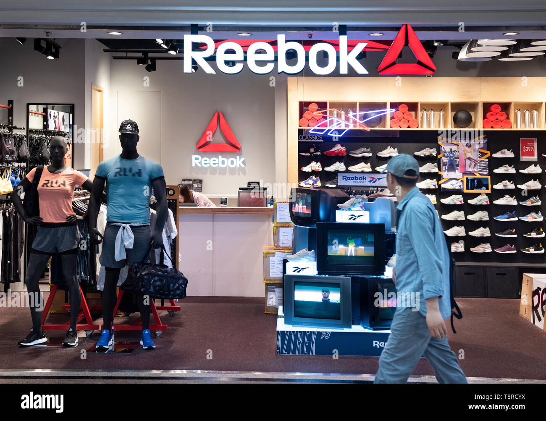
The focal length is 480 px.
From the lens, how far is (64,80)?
7941mm

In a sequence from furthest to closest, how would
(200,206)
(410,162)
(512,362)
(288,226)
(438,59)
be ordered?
(438,59) > (200,206) > (288,226) > (512,362) > (410,162)

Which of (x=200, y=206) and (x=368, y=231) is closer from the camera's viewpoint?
(x=368, y=231)

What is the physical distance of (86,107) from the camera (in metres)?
8.02

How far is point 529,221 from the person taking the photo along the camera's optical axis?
730 cm

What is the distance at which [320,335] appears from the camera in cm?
409

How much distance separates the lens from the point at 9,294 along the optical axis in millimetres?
6250

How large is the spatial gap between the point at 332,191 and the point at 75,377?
269 centimetres

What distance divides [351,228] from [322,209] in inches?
18.5

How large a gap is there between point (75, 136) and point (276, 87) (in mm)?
3370

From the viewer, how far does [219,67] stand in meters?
4.66

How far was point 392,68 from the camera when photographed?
486cm

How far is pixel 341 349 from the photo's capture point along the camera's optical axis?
409 centimetres

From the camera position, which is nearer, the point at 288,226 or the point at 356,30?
the point at 356,30

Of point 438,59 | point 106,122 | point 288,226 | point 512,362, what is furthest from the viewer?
point 106,122

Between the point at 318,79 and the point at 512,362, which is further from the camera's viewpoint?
the point at 318,79

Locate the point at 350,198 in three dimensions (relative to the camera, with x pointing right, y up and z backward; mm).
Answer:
(739, 116, -4613)

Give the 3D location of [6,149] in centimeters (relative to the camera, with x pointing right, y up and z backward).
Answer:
(-333, 77, -605)

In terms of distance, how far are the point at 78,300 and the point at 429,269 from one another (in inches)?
125

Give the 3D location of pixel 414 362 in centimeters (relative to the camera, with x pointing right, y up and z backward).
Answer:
(73, -78, -248)

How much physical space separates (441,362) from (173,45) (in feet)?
21.5

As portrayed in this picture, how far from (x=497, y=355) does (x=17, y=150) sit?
6.16 m

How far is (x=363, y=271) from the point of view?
4.09 meters
